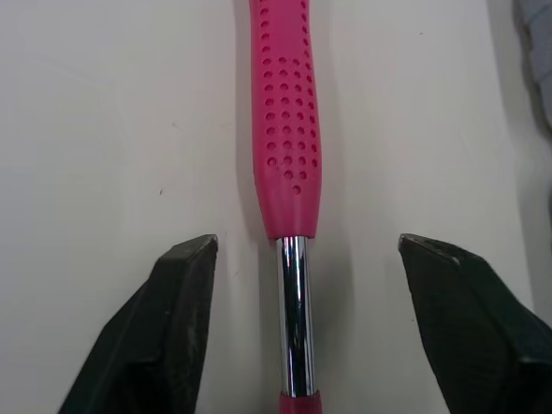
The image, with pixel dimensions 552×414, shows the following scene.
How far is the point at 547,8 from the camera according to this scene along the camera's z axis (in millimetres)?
138

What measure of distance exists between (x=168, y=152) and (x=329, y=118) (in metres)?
0.054

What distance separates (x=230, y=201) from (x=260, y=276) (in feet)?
0.081

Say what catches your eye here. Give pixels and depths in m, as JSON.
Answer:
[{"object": "hammer", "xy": [286, 125], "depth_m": 0.110}]

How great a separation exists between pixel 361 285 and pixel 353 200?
1.07 inches

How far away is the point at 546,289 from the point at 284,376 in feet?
0.324

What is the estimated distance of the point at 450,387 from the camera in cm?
7.6

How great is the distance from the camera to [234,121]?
11.9 centimetres

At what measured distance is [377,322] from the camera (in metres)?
0.113

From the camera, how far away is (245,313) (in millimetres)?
108

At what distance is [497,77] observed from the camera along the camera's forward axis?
5.67 inches

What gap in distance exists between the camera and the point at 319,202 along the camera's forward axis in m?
0.111

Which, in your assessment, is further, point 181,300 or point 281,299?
point 281,299

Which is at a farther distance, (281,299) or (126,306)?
(281,299)

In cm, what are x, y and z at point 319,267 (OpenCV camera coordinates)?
(1.3, 1.9, 11.4)

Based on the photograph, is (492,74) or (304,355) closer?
(304,355)

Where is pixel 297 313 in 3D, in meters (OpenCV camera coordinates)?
(0.006, 0.030, 0.103)

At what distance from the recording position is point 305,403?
0.314 ft
